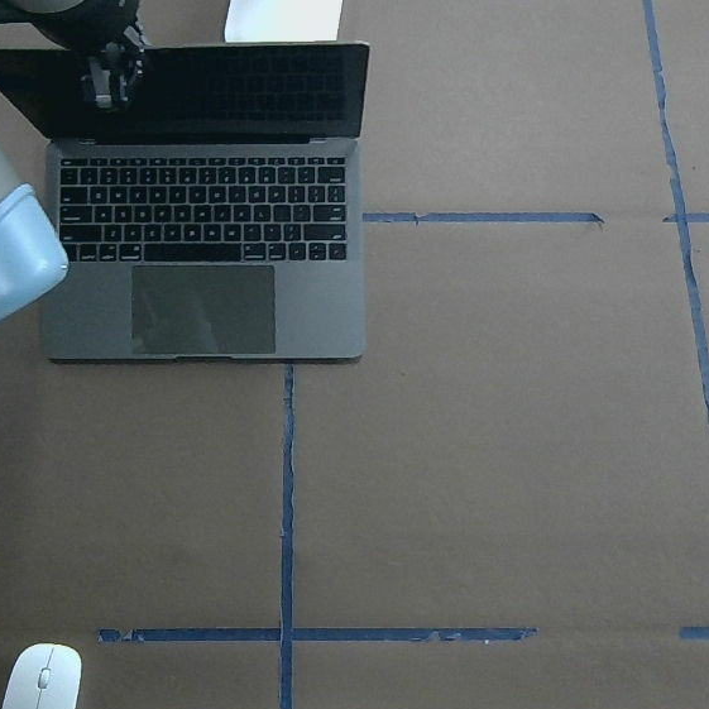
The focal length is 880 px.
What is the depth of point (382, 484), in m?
0.801
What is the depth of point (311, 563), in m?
0.776
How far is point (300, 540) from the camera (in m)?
0.786
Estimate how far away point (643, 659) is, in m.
0.754
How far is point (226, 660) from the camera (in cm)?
74.6
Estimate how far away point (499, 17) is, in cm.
98.7
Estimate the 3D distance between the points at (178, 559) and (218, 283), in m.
0.261
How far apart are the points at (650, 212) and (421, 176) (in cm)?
23.6
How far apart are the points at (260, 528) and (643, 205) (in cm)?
50.3
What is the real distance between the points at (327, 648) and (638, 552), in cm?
28.8
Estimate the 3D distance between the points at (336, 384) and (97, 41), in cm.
40.5
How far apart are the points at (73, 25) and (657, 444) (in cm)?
62.1
